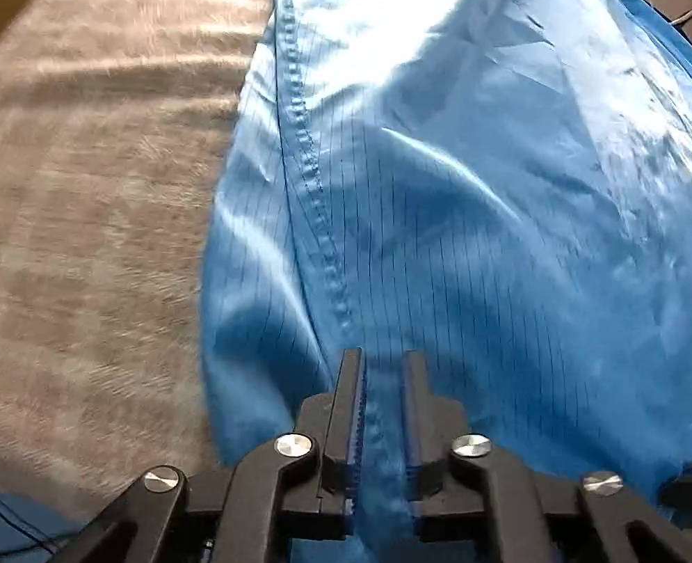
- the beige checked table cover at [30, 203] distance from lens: 15.3 cm
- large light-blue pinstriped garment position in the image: [517, 177]
